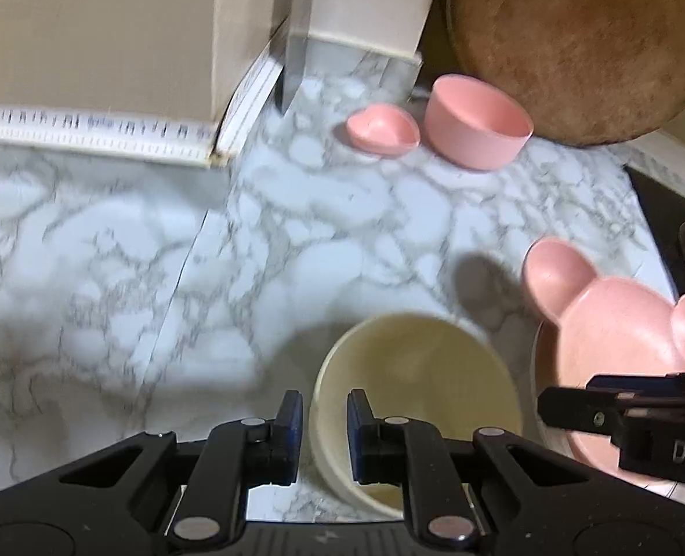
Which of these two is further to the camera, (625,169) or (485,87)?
(625,169)

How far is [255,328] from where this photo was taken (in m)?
0.276

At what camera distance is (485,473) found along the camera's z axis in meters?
0.082

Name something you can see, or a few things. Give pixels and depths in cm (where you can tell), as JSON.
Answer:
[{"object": "pink round bowl", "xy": [477, 122]}, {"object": "pink heart dish", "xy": [381, 128], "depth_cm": 42.0}, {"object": "pink bear-shaped plate", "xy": [619, 329], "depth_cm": 30.0}, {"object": "marble counter", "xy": [97, 258], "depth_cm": 27.9}, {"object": "cream bowl", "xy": [421, 374]}]

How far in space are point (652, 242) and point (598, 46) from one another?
253mm

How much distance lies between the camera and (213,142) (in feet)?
0.930

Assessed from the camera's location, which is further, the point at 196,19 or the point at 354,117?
the point at 354,117

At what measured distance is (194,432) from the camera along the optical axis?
22.8 cm

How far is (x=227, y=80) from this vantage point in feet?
0.902

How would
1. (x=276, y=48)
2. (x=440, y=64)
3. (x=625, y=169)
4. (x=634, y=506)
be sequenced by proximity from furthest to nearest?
1. (x=625, y=169)
2. (x=440, y=64)
3. (x=276, y=48)
4. (x=634, y=506)

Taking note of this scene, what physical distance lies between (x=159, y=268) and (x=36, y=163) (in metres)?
0.154

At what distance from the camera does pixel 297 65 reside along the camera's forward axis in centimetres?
41.8

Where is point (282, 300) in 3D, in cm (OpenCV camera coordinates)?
(-4.1, 1.5, 29.2)

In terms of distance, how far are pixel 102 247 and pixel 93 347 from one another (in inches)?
3.20

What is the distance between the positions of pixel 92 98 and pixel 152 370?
19.6 cm

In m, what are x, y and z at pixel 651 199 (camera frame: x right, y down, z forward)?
(0.450, -0.118, 0.508)

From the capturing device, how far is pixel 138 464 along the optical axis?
7.4 cm

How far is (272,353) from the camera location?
268mm
